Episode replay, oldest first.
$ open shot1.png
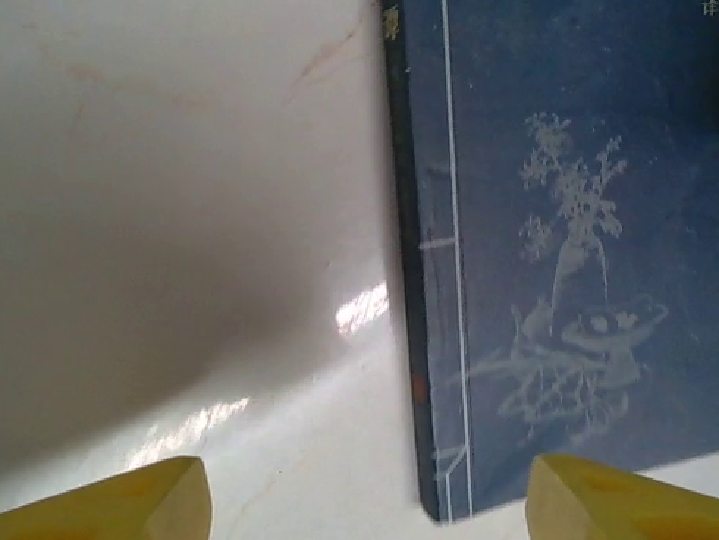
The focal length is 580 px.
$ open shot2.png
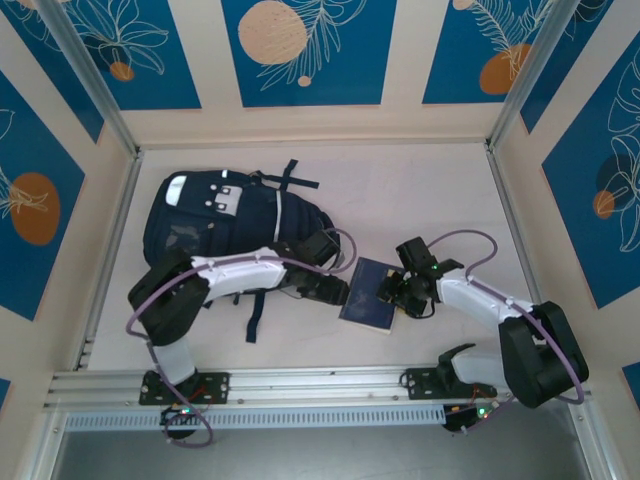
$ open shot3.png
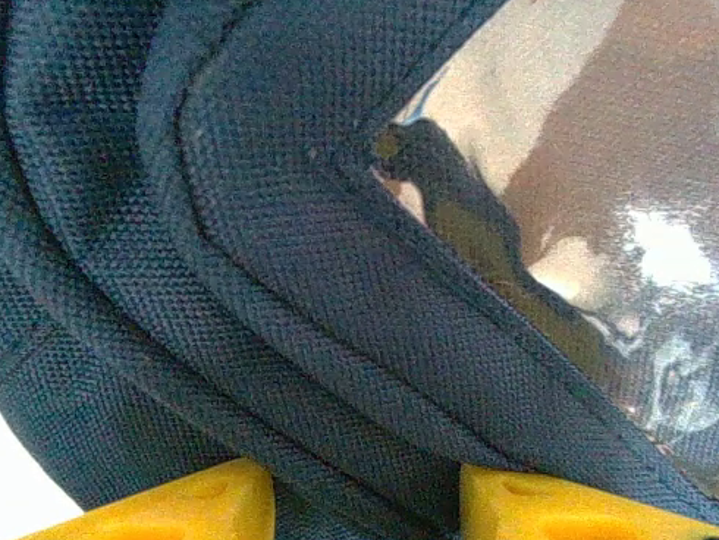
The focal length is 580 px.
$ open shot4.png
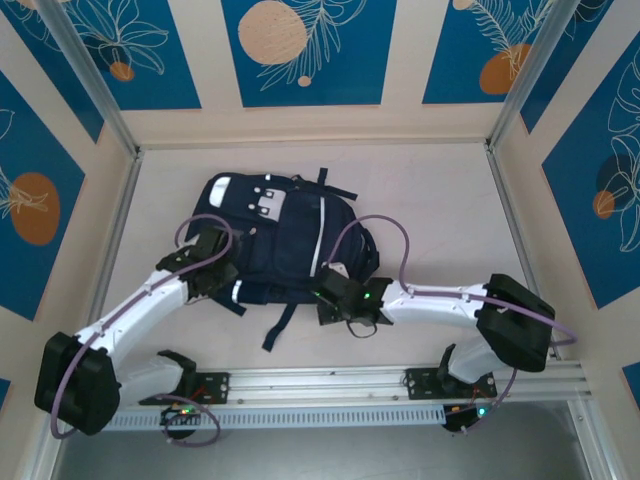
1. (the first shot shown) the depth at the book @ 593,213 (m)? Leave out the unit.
0.127
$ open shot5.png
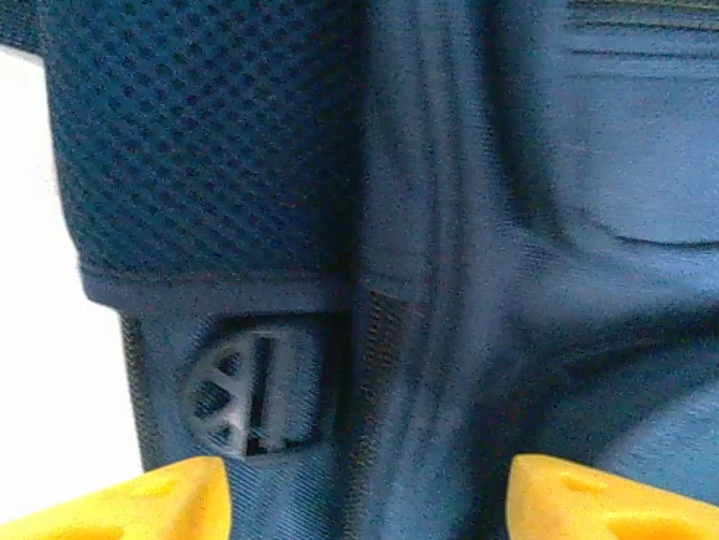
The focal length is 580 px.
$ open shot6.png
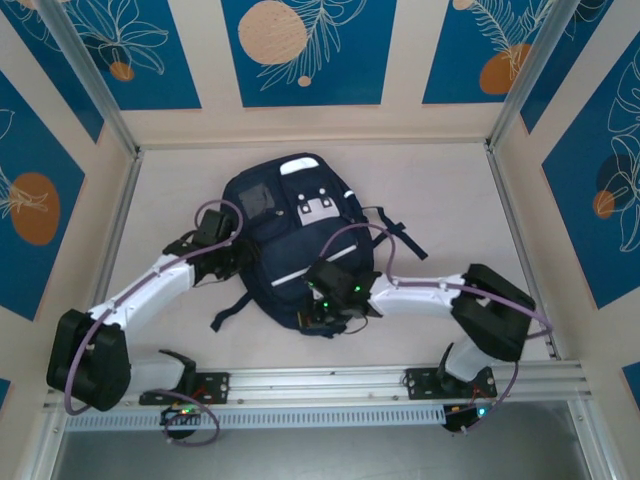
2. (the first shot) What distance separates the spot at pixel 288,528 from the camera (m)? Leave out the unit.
0.125
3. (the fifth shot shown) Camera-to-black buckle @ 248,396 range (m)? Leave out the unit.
0.090
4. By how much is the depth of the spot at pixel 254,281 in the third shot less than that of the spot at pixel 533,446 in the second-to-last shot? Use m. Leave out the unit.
0.023
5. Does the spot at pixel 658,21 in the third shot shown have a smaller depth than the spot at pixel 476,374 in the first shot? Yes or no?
Yes
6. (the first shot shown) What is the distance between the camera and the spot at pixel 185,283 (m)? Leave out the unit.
0.104
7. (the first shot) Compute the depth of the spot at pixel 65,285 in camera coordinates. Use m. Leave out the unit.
0.096
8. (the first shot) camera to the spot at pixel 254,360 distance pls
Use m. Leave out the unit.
0.113
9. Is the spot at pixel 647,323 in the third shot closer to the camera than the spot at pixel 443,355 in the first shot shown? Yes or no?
Yes
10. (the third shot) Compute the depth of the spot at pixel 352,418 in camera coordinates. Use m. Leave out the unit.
0.091
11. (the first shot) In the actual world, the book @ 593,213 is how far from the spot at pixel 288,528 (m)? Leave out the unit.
0.096
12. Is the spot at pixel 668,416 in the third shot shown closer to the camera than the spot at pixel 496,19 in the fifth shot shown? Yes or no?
No
